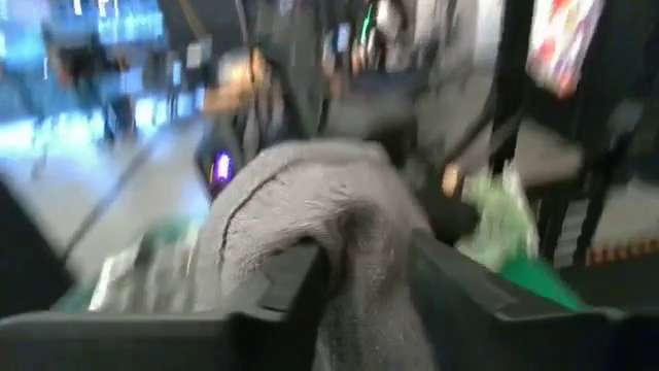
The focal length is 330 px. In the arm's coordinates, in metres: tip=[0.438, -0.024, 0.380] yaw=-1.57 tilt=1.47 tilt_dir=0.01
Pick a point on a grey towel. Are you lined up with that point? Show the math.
Grey towel: at (340, 196)
Where the gripper would land, going straight down: (365, 261)
Error right in the image ≈ -0.005 m
Error up in the image ≈ 0.005 m
Image right, in the arm's axes = (cos(yaw), sin(yaw)) = (cos(-1.57), sin(-1.57)) = (0.001, -1.000)
Image up, in the arm's axes = (-sin(yaw), cos(yaw)) = (1.000, 0.001)
Move = error right × image right + error up × image up = -0.005 × (0.001, -1.000) + 0.005 × (1.000, 0.001) = (0.005, 0.005) m
Target = tip + move = (0.438, -0.024) + (0.005, 0.005) = (0.443, -0.019) m
Distance to move = √(0.005² + 0.005²) = 0.007 m
Lined up (within 0.02 m)? 0.007 < 0.02, so yes
